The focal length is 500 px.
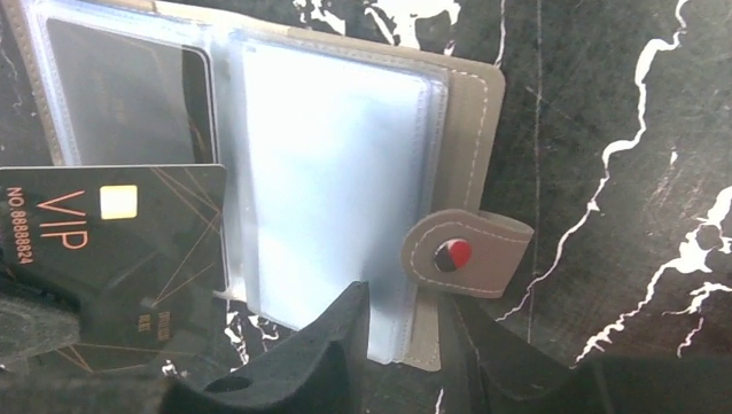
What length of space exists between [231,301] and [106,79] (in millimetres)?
90

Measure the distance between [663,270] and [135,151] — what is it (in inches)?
6.45

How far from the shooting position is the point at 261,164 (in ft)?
0.502

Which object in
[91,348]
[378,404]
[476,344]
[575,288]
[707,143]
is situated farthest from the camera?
[378,404]

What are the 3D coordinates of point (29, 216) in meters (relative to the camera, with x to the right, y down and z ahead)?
(-0.085, 0.003, 0.133)

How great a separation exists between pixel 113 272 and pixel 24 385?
0.424 ft

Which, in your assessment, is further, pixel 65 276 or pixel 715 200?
pixel 65 276

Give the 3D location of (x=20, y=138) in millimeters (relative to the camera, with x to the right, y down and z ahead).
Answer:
(-135, -27, 207)

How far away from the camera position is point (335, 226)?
15.2 cm

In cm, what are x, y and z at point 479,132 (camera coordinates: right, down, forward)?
(3.0, -1.9, 12.9)

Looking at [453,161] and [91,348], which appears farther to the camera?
[91,348]

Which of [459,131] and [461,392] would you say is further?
[459,131]

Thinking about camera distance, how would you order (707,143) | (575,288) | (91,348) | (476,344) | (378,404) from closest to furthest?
(476,344) → (707,143) → (575,288) → (91,348) → (378,404)

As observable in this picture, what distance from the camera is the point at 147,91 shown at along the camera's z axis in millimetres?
155

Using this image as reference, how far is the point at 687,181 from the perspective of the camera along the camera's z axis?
0.380ft

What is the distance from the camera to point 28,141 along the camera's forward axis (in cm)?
20.6

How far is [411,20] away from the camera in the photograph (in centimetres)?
12.7

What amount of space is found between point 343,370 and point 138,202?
81 mm

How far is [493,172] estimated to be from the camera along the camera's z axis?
135mm

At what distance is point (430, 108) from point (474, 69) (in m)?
0.015

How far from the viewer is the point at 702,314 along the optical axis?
12.8cm

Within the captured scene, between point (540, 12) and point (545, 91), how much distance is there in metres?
0.018

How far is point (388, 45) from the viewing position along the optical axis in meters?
0.132
